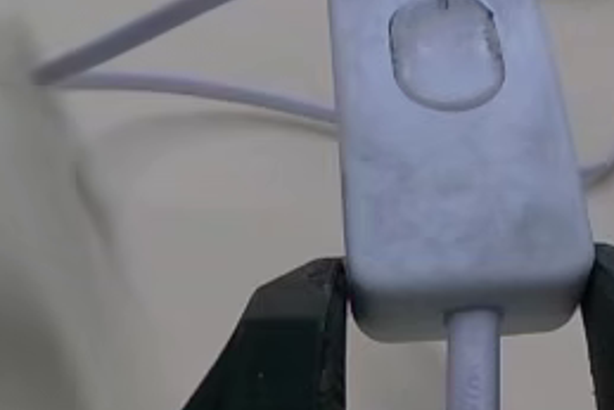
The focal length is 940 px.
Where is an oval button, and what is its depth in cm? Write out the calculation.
Location: (444, 55)
Edges: (391, 63), (498, 41)
Size in pixels = sqrt((498 - 391)^2 + (63 - 41)^2) = 109 px
Real size ≈ 1.2 cm
Depth = focal length * real size / size in pixels = 940 * 1.2 / 109 = 10.3 cm
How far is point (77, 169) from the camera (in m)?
0.247
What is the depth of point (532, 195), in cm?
9.9
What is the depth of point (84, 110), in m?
0.265
